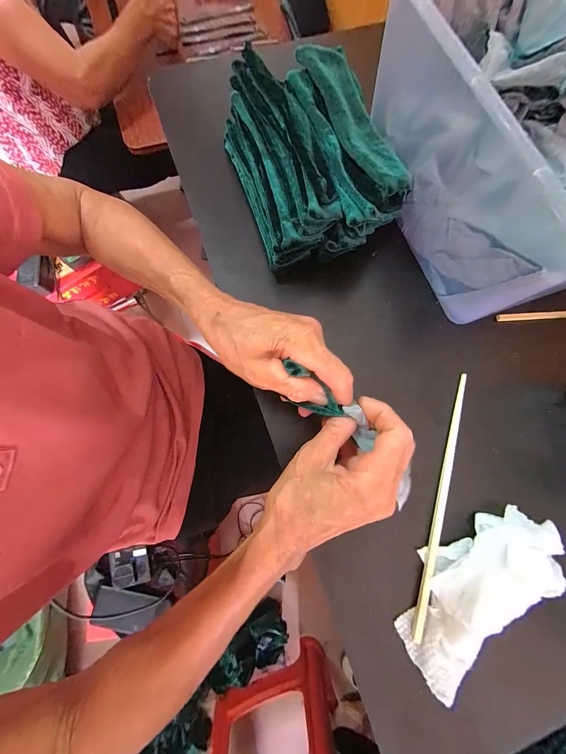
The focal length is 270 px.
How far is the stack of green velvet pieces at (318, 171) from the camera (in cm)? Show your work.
Opposite edges: (249, 45), (329, 259)
Real span ≈ 23.1 cm
Span in the image = √((329 − 249)² + (259 − 45)²) = 228 px
Distance from the camera = focal length × real span ÷ span in the image = 270 × 23.1 ÷ 228 = 27.4 cm
